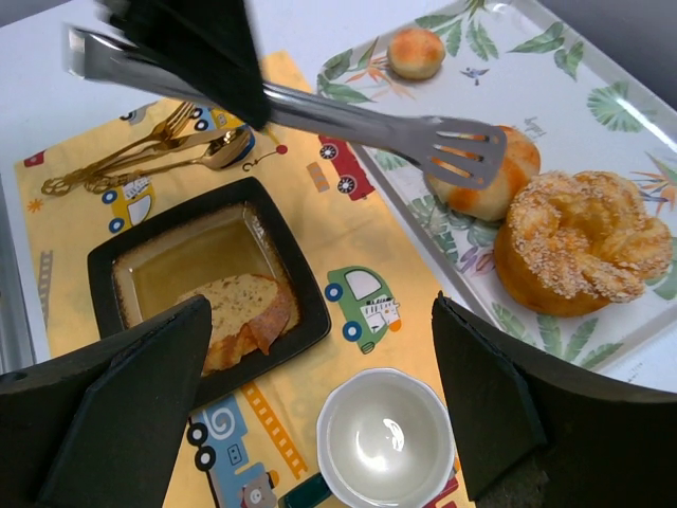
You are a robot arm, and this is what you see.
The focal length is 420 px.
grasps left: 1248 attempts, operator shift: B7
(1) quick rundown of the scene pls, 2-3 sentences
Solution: Top-down view of a table with a yellow placemat printed with cartoon vehicles, holding a dark square dish with a slice of bread, a white cup and gold cutlery. To the right is a leaf-print tray with bread on it. Metal tongs reach across the top, and black gripper jaws show at the bottom.
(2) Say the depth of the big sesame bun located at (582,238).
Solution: ~0.352 m
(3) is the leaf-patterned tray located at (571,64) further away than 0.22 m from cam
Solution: yes
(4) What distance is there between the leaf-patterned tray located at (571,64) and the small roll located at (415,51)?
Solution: ~0.194 m
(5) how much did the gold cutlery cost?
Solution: Can't tell from the photo.
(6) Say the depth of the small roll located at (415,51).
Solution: ~0.474 m
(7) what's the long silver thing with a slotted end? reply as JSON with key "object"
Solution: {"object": "tongs"}
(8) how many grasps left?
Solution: 1248 attempts
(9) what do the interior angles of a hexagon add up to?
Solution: The interior angles of a hexagon add up to 720 degrees.
